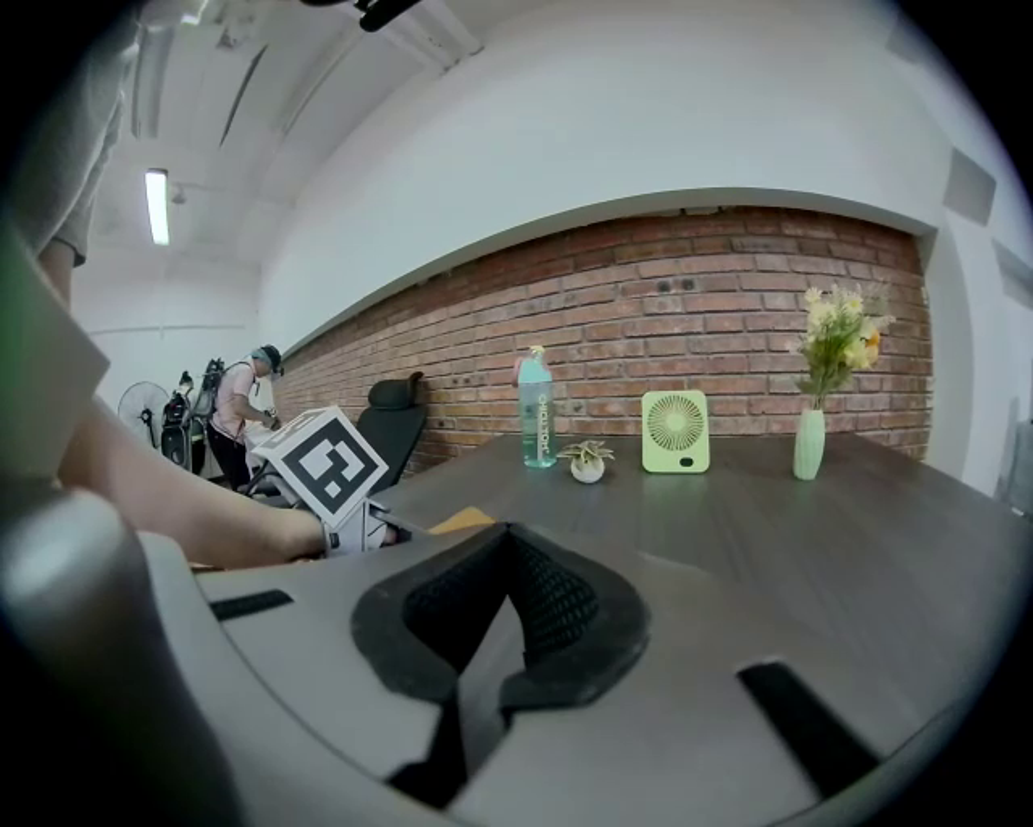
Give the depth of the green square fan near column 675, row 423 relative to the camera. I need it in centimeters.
43.6cm
